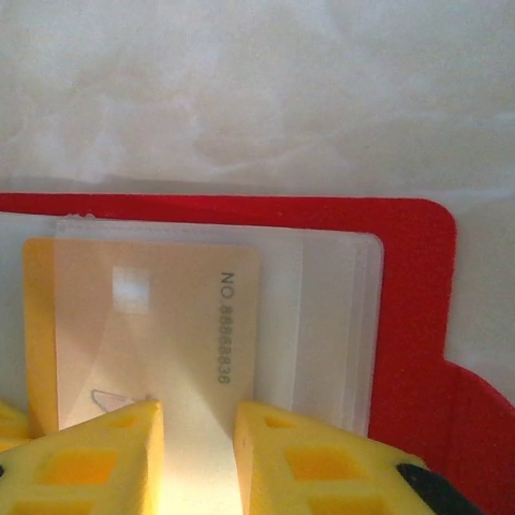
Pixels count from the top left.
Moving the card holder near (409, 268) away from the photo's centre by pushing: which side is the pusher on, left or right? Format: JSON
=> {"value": "left"}
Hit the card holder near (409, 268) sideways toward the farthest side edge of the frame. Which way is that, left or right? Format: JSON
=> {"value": "left"}
